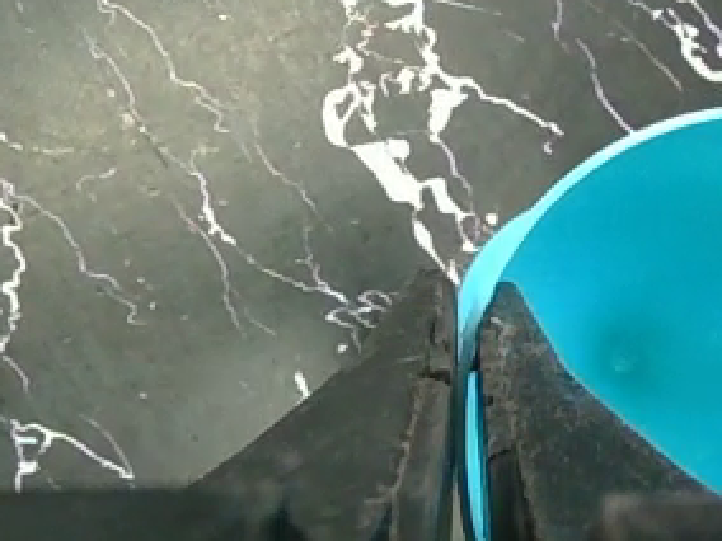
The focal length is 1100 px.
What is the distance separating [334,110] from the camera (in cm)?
39.3

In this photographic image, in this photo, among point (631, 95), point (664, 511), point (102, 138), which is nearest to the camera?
point (664, 511)

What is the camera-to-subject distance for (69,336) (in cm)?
37.4

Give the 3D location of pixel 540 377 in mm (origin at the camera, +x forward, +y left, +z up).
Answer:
(106, -18, -10)

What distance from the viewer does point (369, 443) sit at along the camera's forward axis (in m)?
0.091

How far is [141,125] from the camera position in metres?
0.379

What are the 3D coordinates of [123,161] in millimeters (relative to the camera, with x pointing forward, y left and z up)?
(378, 78, 37)

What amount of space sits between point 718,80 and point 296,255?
184 mm

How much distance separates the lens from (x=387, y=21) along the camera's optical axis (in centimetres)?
39.7

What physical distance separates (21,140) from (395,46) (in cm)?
13.2

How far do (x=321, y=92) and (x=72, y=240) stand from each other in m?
0.098

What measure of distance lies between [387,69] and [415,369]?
300 millimetres

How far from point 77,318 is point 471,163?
146mm

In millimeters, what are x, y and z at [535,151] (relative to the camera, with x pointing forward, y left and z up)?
(409, -66, 45)

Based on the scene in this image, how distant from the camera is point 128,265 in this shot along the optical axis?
378 mm

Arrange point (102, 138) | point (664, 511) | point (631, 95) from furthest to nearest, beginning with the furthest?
point (631, 95)
point (102, 138)
point (664, 511)

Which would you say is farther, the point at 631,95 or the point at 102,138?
the point at 631,95

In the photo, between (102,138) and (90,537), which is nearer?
(90,537)

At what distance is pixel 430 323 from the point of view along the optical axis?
124 mm

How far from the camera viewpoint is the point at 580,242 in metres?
0.161

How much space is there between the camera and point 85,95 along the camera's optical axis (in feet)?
1.231

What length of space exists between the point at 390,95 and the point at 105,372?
136mm
